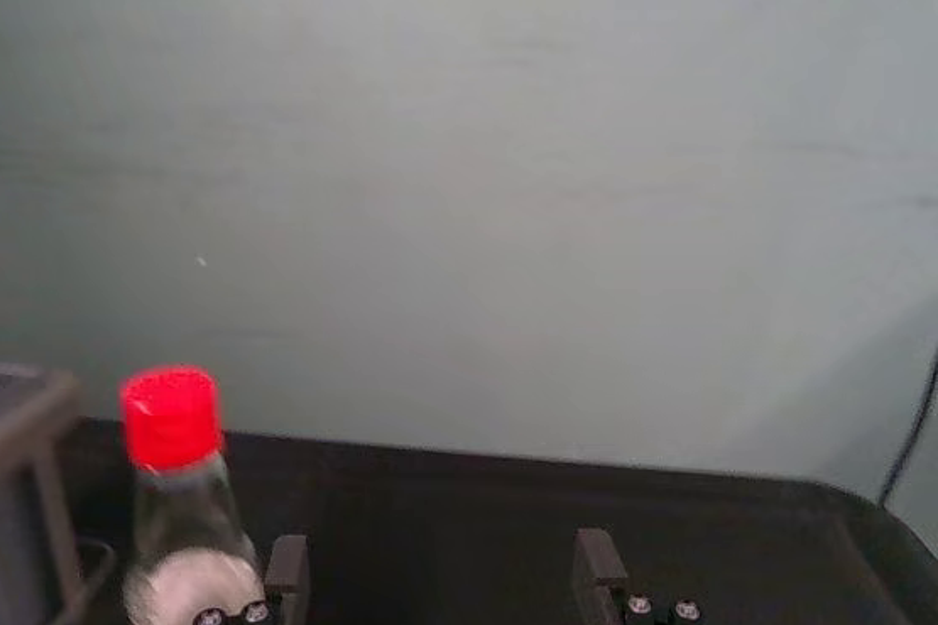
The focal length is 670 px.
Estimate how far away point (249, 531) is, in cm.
41.4
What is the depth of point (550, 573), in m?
0.38
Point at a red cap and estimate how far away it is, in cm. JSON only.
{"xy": [169, 401], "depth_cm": 21.3}
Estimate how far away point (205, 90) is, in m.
0.71
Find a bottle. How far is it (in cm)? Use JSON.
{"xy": [196, 561], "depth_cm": 23.6}
